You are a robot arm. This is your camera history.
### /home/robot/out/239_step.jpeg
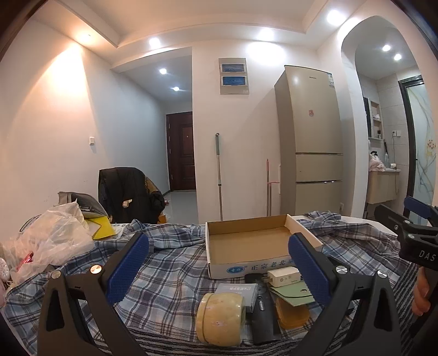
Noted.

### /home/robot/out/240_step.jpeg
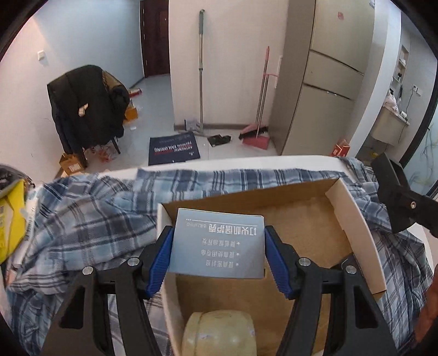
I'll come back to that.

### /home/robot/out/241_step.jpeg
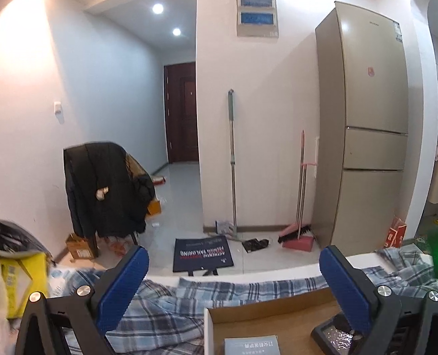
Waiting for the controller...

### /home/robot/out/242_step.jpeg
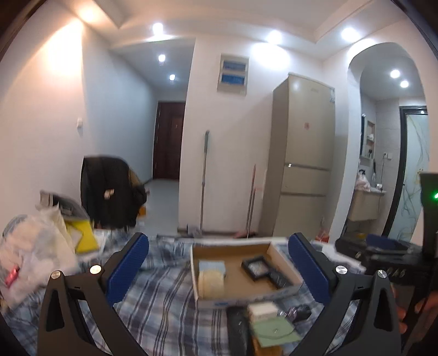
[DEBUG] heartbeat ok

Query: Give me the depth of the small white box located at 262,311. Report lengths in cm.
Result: It's roughly 23.9 cm from the lens.
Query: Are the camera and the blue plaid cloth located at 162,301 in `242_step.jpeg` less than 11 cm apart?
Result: No
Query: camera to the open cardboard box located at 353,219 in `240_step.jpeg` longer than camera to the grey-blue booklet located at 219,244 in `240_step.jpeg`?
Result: Yes
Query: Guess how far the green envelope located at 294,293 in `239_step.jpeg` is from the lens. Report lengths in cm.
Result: Close to 18.7 cm.
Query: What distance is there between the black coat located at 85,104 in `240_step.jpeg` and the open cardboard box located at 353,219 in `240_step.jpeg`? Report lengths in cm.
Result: Straight line: 140.2 cm.
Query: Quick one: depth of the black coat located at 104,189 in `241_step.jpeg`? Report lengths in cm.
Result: About 118.3 cm from the camera.
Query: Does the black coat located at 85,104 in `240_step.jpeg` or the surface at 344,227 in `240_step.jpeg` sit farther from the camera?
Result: The black coat located at 85,104 in `240_step.jpeg` sits farther back.
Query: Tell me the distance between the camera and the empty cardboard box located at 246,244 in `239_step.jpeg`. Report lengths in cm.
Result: Roughly 39.7 cm.
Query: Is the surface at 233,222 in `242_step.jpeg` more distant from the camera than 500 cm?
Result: No
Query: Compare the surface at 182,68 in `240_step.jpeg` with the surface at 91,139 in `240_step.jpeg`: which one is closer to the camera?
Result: Going with the surface at 91,139 in `240_step.jpeg`.
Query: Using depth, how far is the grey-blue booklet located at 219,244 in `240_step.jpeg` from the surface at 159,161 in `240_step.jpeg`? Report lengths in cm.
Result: Roughly 132.1 cm in a straight line.
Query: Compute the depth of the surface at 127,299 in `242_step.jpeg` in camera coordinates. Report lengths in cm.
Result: Looks like 24.9 cm.
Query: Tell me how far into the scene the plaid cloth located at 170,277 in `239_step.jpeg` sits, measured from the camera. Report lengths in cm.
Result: Around 28.6 cm.
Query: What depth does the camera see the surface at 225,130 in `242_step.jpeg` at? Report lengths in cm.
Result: Around 171.2 cm.
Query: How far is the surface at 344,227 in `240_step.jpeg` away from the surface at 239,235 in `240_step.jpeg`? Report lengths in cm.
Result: Roughly 18.6 cm.
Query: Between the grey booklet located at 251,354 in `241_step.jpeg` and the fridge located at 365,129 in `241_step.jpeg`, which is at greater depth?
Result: The fridge sits farther back.
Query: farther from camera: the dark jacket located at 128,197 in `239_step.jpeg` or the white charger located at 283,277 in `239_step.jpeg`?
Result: The dark jacket is further.
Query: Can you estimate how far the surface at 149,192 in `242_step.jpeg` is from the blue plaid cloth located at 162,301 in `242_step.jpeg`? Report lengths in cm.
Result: Approximately 336.9 cm.
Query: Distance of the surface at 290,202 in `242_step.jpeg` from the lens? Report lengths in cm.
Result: The surface at 290,202 in `242_step.jpeg` sits about 139.0 cm away.
